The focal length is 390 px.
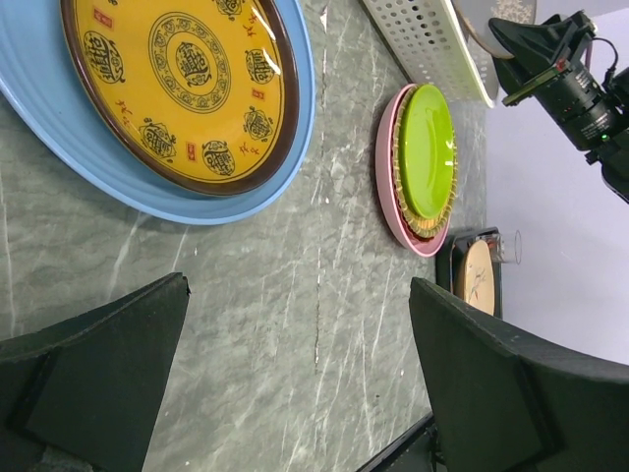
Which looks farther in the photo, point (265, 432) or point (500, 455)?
point (265, 432)

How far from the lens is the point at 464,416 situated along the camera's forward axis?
94 millimetres

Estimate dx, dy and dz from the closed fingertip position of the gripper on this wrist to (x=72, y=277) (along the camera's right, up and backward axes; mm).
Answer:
(-104, 0, -25)

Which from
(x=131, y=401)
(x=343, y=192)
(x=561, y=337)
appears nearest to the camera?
(x=131, y=401)

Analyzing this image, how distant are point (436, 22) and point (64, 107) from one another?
13.59 inches

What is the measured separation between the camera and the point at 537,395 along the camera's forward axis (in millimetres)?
64

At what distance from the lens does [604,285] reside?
0.716m

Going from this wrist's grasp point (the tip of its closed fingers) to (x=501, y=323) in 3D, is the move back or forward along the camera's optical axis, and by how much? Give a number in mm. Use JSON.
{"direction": "back", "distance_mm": 52}

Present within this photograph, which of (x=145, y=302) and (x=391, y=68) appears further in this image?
(x=391, y=68)

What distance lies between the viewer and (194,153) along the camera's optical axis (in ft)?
0.711

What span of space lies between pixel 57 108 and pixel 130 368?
12.7 cm

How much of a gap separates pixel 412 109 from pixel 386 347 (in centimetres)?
25.7

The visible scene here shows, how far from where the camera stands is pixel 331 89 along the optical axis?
347mm

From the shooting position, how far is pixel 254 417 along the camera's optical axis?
26.3 cm

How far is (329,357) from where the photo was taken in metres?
0.337

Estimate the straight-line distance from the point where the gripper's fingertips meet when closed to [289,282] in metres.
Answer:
0.148

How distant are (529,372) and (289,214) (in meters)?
0.241

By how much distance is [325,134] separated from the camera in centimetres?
33.9

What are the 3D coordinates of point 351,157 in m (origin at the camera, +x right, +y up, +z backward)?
(0.037, 0.078, -0.371)

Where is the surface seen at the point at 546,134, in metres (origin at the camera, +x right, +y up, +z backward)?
(0.480, 0.214, -0.781)

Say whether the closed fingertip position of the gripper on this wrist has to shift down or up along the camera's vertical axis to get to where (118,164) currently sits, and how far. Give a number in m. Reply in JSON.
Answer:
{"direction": "up", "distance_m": 0.053}

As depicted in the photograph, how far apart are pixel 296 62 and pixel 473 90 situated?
0.276 metres

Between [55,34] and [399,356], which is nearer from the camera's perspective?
[55,34]

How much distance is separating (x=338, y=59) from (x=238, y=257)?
0.219 meters

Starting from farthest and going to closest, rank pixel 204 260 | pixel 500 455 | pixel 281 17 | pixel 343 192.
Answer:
pixel 343 192, pixel 281 17, pixel 204 260, pixel 500 455

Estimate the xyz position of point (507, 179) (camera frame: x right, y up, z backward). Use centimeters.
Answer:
(41.8, 12.7, -82.2)

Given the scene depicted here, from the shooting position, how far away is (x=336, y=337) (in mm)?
346
